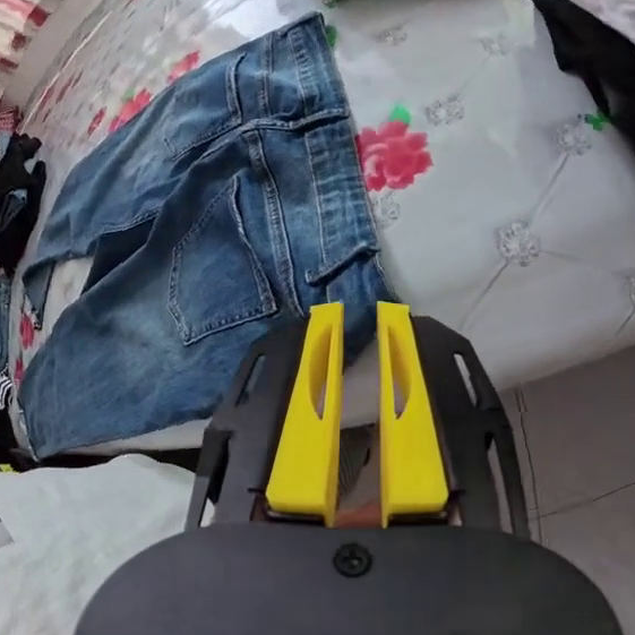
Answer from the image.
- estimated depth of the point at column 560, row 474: 74.6 centimeters
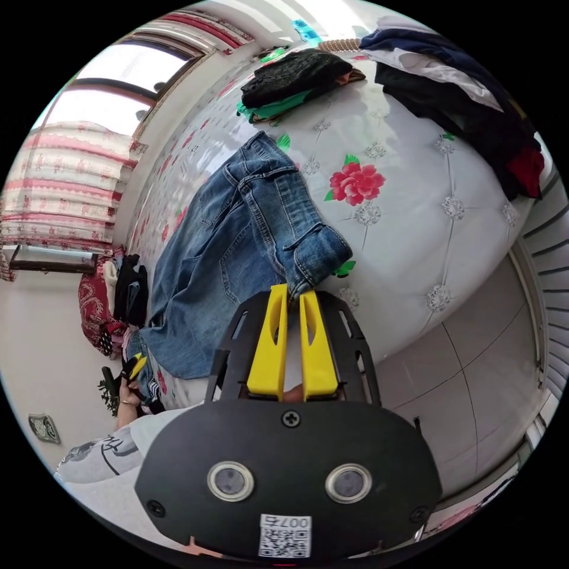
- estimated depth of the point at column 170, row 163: 81.3 centimeters
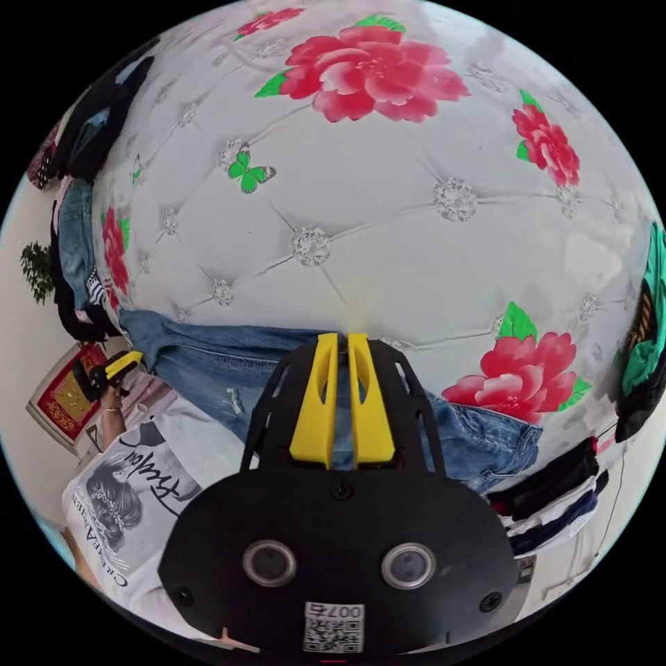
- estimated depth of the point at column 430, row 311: 15.9 centimeters
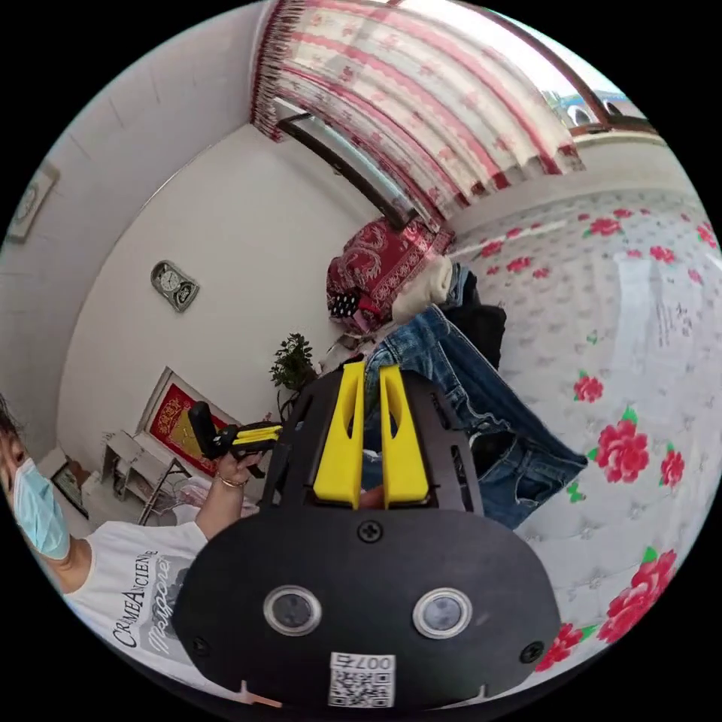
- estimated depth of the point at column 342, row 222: 180.3 centimeters
